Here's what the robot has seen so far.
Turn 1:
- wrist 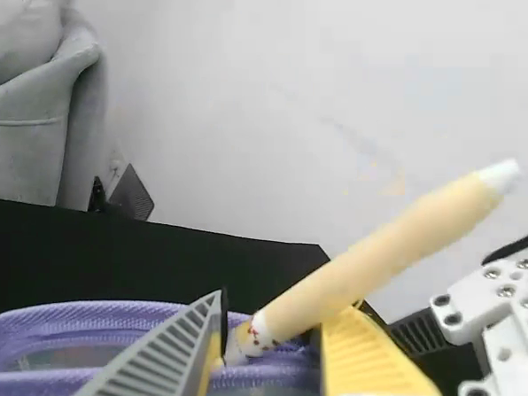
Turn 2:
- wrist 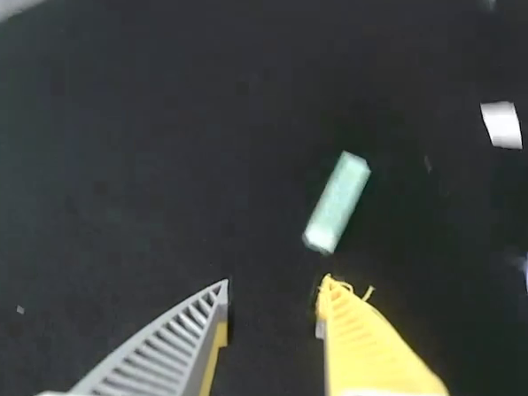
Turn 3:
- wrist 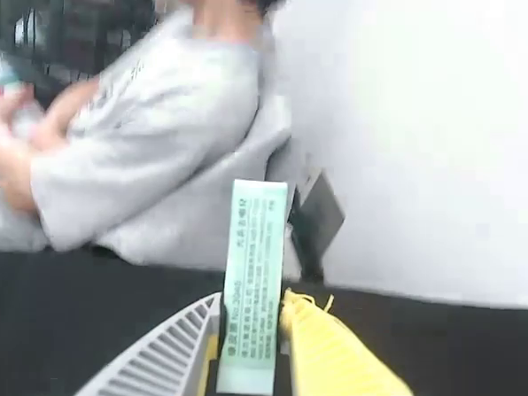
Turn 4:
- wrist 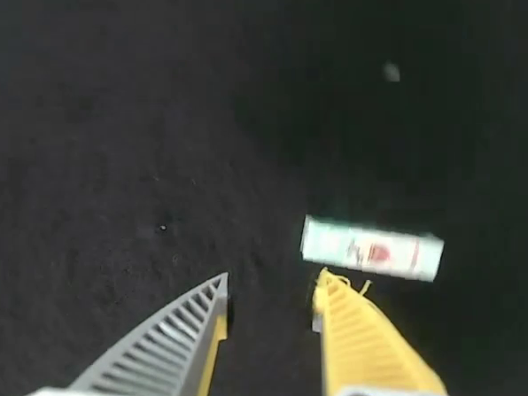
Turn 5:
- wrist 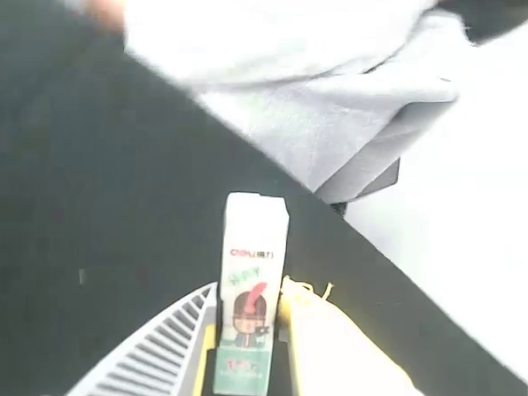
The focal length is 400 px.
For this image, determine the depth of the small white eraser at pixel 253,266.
11.4 centimeters
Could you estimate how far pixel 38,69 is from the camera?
31.5 centimeters
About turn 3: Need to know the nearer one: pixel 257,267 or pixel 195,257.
pixel 257,267
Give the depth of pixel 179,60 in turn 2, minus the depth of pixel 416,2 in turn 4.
8.4 centimeters
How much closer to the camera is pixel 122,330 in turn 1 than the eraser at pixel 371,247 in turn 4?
6.8 centimeters
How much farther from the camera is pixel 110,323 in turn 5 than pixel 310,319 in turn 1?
19.6 centimeters
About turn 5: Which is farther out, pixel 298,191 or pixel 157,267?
pixel 298,191
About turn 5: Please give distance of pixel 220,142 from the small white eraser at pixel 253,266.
31.5 centimeters
